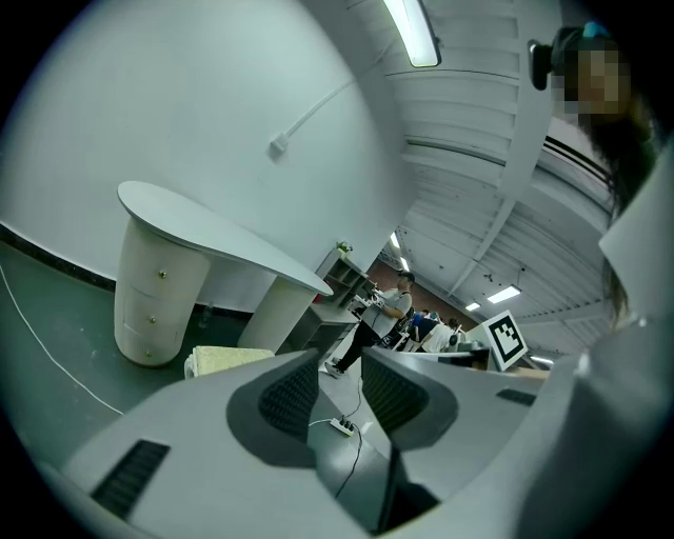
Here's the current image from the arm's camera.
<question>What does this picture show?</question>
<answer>A tilted fisheye view from a gripper shows a large room with a curved-top desk by a white wall, people in the background, and a person with a blurred face close by at the upper right.</answer>
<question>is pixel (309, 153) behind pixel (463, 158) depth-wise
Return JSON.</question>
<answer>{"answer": false}</answer>
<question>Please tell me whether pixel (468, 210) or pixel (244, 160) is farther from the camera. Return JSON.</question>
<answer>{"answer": "pixel (468, 210)"}</answer>
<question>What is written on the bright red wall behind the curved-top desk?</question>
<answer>The wall behind the curved-top desk is white, not red, and no writing is visible on it.</answer>
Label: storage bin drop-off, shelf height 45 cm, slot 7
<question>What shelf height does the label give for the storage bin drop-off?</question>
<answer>The label gives a shelf height of 45 cm.</answer>
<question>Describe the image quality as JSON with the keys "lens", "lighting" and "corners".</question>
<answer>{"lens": "wide-angle fisheye with strong distortion", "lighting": "indoor, with bright ceiling lights", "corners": "dark"}</answer>
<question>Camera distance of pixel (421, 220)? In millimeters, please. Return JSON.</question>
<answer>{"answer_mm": 2833}</answer>
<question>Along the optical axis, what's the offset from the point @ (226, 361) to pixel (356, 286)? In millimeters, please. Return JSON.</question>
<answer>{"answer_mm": 1746}</answer>
